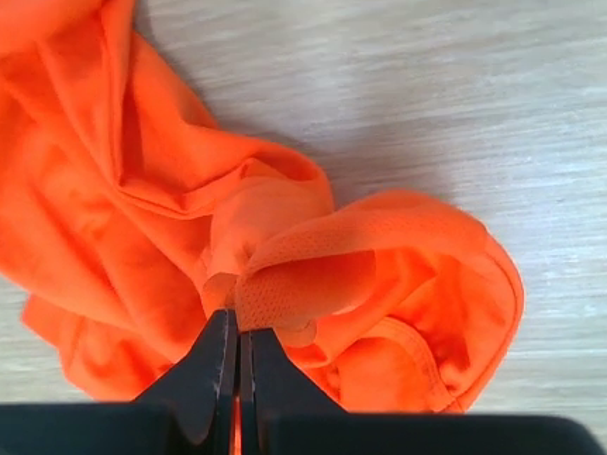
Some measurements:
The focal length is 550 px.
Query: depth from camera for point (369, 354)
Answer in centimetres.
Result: Roughly 28.5 centimetres
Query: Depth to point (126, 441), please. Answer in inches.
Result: Roughly 1.3 inches
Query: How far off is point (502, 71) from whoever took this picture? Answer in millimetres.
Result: Roughly 269 millimetres
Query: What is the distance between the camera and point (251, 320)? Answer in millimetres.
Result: Roughly 129 millimetres
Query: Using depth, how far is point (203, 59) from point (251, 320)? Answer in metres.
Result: Roughly 0.198 metres
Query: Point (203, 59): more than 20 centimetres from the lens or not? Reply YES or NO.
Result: YES
